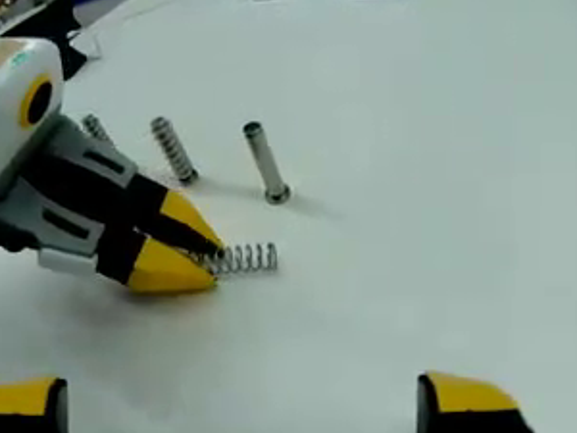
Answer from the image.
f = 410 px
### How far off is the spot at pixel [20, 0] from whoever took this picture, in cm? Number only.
180.1

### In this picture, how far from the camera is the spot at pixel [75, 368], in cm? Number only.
21.2

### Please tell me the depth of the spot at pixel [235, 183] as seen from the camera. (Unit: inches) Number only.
11.3

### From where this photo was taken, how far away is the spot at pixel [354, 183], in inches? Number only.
10.2

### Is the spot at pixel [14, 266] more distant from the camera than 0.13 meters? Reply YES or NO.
YES

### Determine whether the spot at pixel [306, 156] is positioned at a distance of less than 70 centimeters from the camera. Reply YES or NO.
YES

